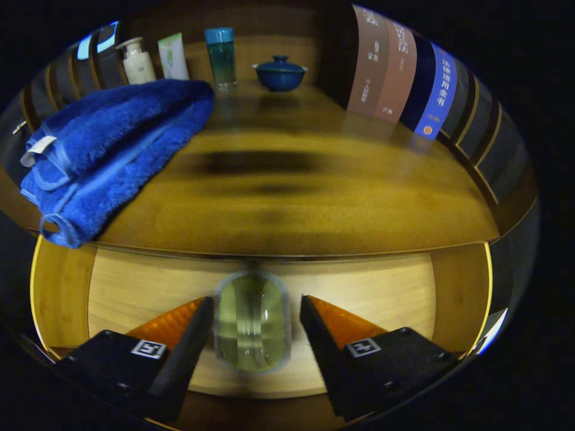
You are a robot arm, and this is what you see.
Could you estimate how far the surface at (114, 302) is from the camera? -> 0.080 m
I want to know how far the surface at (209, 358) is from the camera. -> 0.074 m
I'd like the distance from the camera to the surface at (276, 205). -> 0.114 m
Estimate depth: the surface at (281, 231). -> 0.105 m
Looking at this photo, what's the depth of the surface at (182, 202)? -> 0.109 m
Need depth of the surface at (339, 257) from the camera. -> 0.101 m
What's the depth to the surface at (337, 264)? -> 0.115 m
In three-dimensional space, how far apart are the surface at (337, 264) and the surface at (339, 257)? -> 0.016 m
